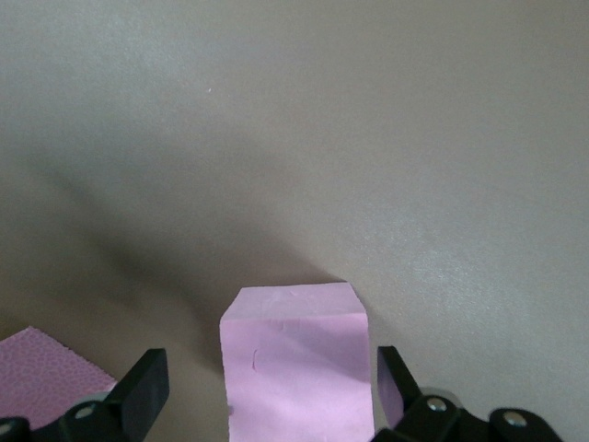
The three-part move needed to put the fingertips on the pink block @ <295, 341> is 1.0cm right, 1.2cm up and 1.4cm back.
